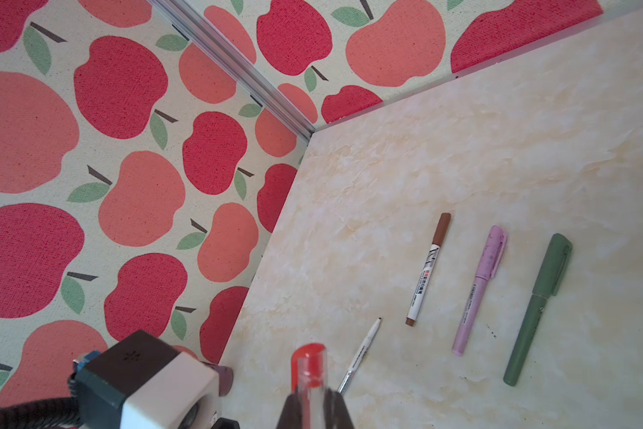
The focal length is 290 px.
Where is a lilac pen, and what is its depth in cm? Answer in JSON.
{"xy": [497, 238], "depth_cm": 31.0}
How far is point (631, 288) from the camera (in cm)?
23.1
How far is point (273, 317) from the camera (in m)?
0.56
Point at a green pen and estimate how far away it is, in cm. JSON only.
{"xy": [557, 255], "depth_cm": 26.5}
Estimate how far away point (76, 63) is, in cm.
51.4
